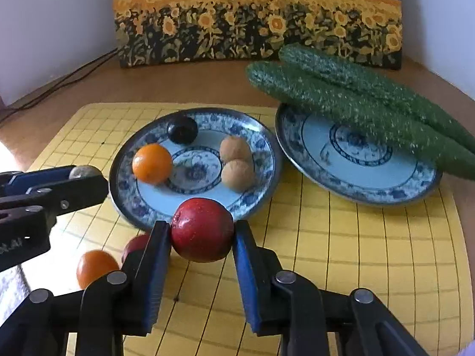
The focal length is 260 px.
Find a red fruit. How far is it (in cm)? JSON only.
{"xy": [203, 229], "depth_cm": 10.4}
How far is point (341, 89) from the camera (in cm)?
20.5
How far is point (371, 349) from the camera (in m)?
0.042
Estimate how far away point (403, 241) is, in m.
0.148
